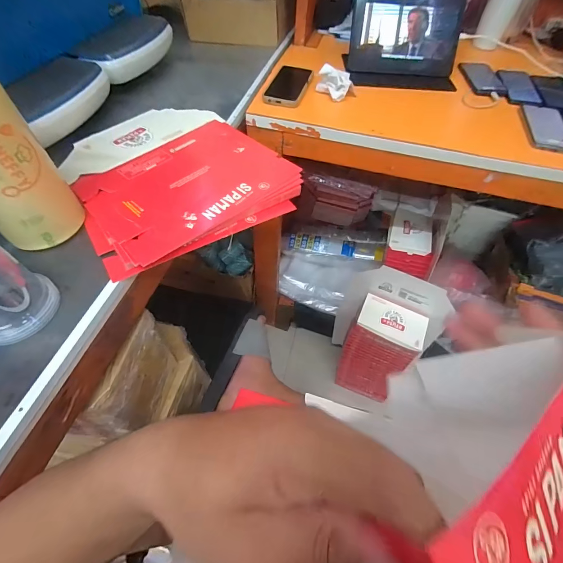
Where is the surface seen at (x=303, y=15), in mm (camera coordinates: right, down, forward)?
(56, -673, 821)

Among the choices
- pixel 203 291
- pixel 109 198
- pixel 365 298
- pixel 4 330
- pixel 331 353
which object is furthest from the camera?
pixel 331 353

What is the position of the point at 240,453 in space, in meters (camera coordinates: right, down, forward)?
(-0.017, 0.069, 0.131)

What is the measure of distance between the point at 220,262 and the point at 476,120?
0.78 m

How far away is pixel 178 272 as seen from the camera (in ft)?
3.38

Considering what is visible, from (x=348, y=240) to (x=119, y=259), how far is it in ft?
3.01

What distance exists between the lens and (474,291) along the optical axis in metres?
1.01

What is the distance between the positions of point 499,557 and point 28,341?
0.43 m

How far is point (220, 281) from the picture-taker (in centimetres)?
109.1

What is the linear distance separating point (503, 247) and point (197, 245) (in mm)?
1109

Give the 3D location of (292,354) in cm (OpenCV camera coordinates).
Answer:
(3.9, 27.1, 120.8)

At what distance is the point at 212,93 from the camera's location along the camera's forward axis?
0.71m

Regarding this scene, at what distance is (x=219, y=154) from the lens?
0.55 metres

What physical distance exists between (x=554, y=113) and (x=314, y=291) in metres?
0.79

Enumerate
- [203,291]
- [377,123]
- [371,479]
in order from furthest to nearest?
[203,291] → [377,123] → [371,479]

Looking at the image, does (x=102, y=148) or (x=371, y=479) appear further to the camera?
(x=102, y=148)

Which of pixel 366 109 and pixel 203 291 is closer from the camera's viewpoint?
pixel 366 109

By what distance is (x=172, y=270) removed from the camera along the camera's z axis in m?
1.02

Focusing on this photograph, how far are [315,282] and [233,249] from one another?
1.117ft

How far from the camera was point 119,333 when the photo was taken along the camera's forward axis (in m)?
0.44

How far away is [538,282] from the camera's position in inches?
40.31

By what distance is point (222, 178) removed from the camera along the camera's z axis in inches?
20.23

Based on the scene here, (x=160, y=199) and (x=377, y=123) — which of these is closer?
(x=160, y=199)
